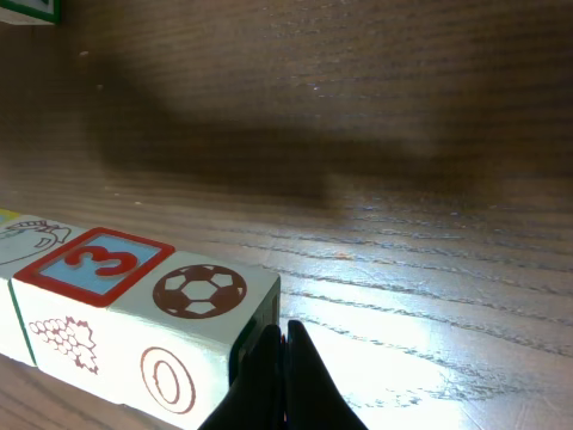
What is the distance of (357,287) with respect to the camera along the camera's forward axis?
0.483 ft

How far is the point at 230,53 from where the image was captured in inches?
5.95

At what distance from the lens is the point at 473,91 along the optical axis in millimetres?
123

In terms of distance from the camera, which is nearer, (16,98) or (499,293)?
(499,293)

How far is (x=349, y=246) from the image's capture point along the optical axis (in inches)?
5.75

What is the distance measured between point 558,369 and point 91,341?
0.461 feet

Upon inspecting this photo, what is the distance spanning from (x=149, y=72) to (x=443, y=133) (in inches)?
4.84

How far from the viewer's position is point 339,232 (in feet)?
0.48

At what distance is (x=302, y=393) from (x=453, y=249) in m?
0.09

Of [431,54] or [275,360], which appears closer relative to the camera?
[275,360]

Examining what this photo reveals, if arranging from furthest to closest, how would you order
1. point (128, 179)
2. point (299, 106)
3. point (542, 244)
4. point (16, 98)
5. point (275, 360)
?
point (16, 98), point (128, 179), point (299, 106), point (542, 244), point (275, 360)

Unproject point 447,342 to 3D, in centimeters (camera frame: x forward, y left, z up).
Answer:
(13.8, -5.7, -4.5)

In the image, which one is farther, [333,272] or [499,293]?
[333,272]

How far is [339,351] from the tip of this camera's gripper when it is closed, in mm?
67

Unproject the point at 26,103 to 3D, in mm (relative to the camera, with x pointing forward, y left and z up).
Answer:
(199, 138, 59)

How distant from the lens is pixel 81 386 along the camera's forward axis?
101 millimetres

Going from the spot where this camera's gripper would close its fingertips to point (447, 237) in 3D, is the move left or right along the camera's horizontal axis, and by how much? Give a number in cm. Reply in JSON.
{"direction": "right", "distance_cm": 5.8}

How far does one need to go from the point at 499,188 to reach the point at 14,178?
0.24m

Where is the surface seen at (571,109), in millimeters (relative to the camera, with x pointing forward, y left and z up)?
(114, -83, 31)

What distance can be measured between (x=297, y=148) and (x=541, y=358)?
0.11 meters

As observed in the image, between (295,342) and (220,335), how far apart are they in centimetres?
1.6

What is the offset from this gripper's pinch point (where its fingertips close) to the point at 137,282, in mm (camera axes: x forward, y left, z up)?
(2, 34, 17)

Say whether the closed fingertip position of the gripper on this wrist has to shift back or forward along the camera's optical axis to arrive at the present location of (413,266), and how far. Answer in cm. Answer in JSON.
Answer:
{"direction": "forward", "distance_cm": 4.3}

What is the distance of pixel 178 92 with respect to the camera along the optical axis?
0.16 meters

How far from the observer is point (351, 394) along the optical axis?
15.6 centimetres

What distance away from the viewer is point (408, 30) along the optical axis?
12.7cm

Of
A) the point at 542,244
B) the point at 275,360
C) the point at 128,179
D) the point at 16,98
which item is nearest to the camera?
the point at 275,360
